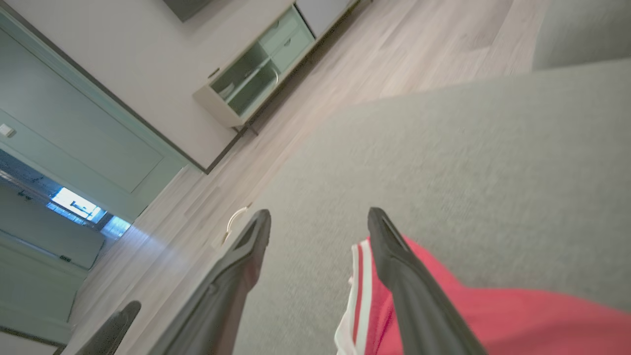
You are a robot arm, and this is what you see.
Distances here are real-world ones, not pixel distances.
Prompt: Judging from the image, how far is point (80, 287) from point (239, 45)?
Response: 10.4 ft

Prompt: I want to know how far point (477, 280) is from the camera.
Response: 0.5 ft

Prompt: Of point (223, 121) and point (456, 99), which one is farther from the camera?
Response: point (223, 121)

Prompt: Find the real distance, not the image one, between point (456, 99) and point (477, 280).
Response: 0.8 ft

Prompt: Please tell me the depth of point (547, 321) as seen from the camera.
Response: 0.3 ft

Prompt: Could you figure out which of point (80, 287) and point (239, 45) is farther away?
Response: point (80, 287)

